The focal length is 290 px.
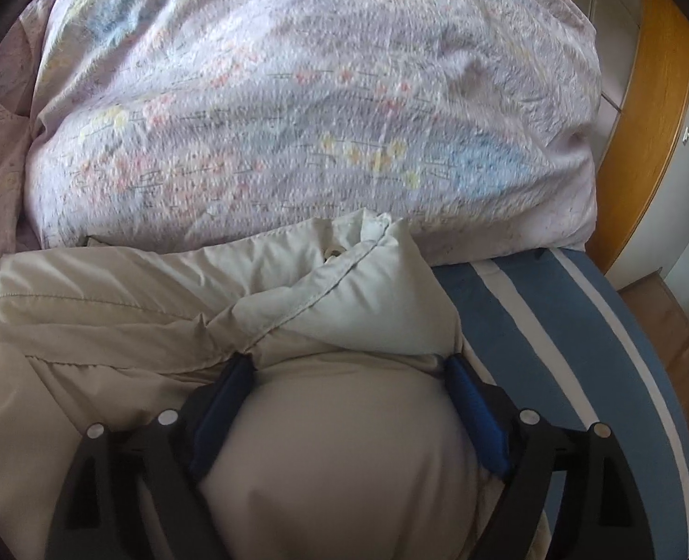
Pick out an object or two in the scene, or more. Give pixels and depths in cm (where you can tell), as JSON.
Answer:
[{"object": "snap", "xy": [335, 252]}, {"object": "bed", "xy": [283, 124], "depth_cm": 11.3}]

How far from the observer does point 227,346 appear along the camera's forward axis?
0.102 meters

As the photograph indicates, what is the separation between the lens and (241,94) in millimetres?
102

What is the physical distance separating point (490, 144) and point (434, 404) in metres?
0.140

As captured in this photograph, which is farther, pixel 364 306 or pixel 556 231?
pixel 556 231

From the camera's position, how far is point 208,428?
0.066m

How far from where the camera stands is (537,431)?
5.9cm

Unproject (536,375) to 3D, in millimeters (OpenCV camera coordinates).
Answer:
(126, 63, 149)

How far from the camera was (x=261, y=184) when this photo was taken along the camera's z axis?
5.01 inches

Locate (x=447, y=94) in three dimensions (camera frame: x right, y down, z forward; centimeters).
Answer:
(5.1, -9.3, 11.4)

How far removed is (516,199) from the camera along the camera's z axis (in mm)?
167

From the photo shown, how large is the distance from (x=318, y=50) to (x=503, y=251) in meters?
0.205

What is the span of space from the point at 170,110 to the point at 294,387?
136 millimetres

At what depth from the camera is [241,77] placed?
0.098 m

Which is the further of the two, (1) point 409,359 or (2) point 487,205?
(2) point 487,205

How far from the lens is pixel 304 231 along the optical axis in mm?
129

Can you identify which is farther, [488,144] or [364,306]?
[488,144]

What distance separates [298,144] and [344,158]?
0.023 m
